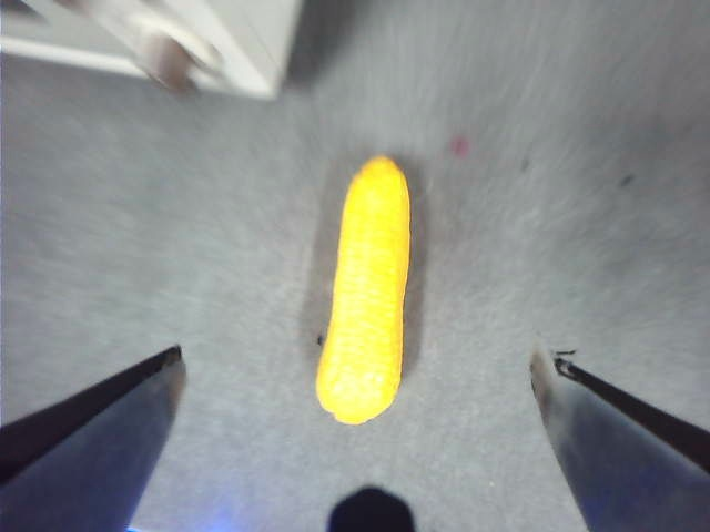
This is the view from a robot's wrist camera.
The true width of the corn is 3.8 centimetres.
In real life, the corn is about 13.8 centimetres long.
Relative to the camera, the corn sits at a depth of 25.0 centimetres.
